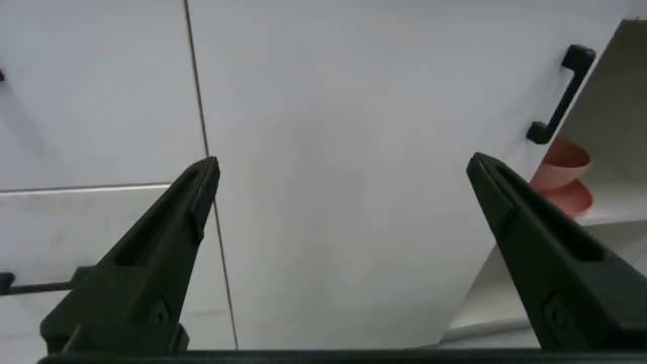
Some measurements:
What's the front-to-back distance from point (608, 325) to point (277, 119), relative to the camera?
Options: 330 millimeters | 226 millimeters | 155 millimeters | 106 millimeters
Answer: 226 millimeters
What's the front-to-back distance from point (204, 64) to point (507, 96), relative to the camera?
Options: 42 millimeters | 307 millimeters | 159 millimeters | 82 millimeters
Answer: 82 millimeters
depth from camera for point (301, 253)
Options: 800 millimeters | 204 millimeters | 404 millimeters | 103 millimeters
Answer: 404 millimeters
Point (325, 191) is how far from the camera?
Options: 1467 millimeters | 353 millimeters | 173 millimeters | 720 millimeters
Answer: 353 millimeters
Please give distance of point (50, 245) from point (325, 191).
Options: 482 millimeters | 1406 millimeters | 282 millimeters | 823 millimeters
Answer: 282 millimeters
